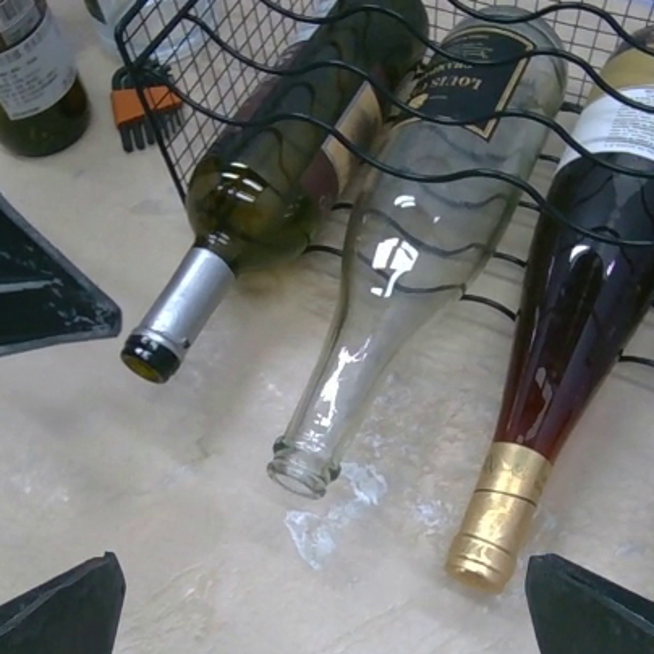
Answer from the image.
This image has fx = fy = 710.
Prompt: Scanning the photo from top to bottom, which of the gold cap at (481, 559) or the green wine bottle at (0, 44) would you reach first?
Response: The green wine bottle

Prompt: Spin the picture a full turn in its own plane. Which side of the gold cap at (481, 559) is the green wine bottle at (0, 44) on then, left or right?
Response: Left

